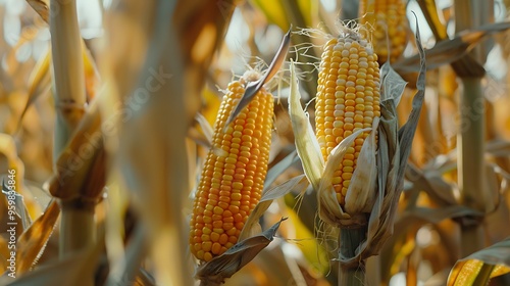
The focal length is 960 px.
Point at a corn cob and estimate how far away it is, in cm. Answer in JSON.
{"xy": [233, 172], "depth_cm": 88.1}
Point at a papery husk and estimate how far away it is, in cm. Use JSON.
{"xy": [390, 168], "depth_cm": 86.8}
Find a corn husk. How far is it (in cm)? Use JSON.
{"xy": [374, 168], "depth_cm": 84.9}
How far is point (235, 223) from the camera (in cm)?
88.7
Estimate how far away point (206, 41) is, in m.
0.529
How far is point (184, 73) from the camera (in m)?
0.507
